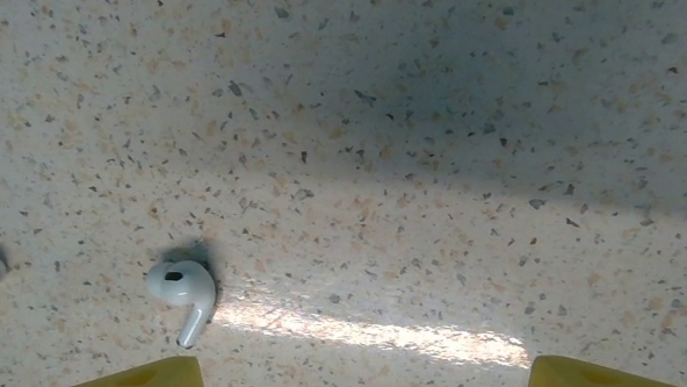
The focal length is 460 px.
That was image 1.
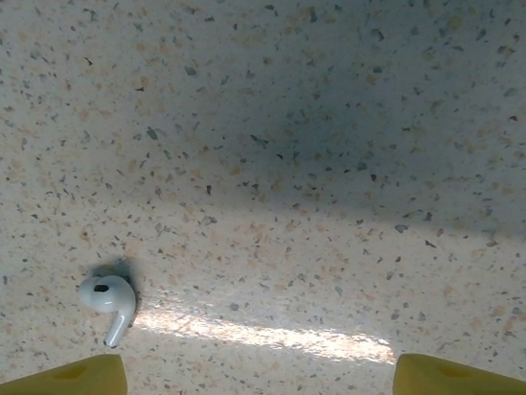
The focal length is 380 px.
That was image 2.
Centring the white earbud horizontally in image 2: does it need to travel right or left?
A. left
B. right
B
